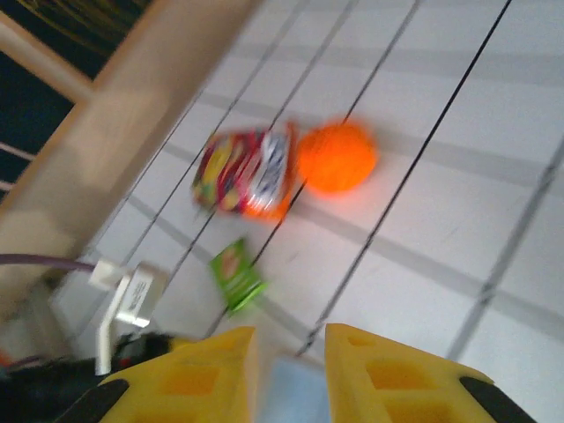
What distance is pixel (175, 21) from the camera at? -> Estimated at 60.8 cm.
Please compare pixel (425, 329) and pixel (226, 143) and say which is nearer to the camera. -> The nearer one is pixel (425, 329).
Looking at this photo, what's the depth of pixel (97, 85)? -> Close to 56.3 cm.
For my depth test, please say which of pixel (359, 22) and pixel (315, 228) is the farther object. -> Pixel (359, 22) is further away.
Pixel (175, 21) and pixel (425, 329): distance? -> About 62.5 cm.
From where this photo was taken, how far away is pixel (550, 153)? -> Roughly 26.4 cm.
Estimate the real-world distance between pixel (550, 153) and pixel (359, 22). -> 29.3 cm or so.
